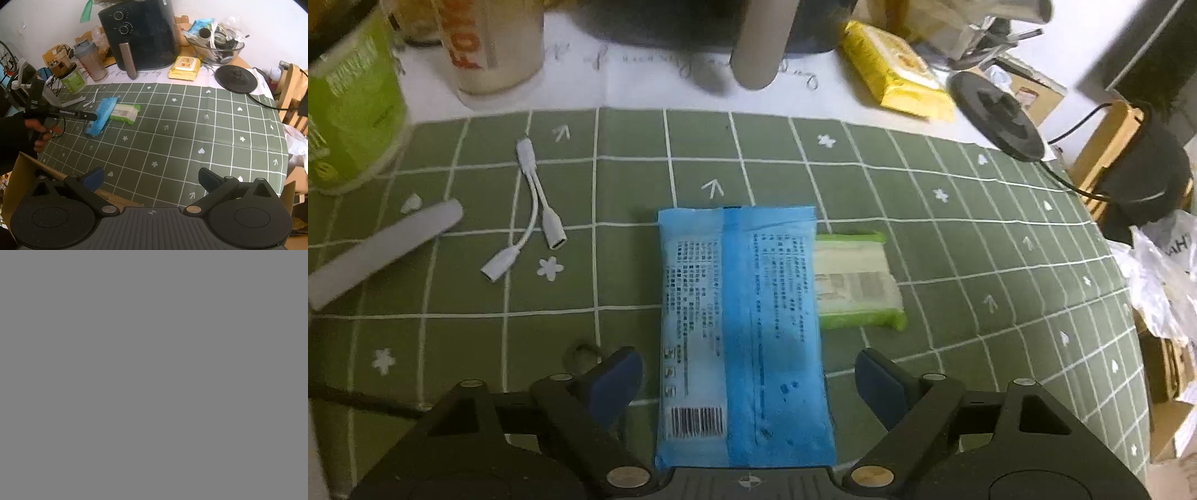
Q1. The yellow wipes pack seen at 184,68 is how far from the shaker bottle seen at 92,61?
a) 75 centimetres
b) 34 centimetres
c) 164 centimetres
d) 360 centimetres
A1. b) 34 centimetres

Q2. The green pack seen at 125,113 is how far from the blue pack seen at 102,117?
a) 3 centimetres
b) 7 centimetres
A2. b) 7 centimetres

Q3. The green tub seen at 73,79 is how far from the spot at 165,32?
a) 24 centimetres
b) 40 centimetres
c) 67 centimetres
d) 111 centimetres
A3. b) 40 centimetres

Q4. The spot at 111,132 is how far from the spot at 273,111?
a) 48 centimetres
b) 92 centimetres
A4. a) 48 centimetres

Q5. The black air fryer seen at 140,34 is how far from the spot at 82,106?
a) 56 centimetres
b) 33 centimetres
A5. b) 33 centimetres

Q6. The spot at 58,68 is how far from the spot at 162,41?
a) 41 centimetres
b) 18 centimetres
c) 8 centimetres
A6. a) 41 centimetres

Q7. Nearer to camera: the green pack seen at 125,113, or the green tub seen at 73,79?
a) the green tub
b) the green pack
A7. b) the green pack

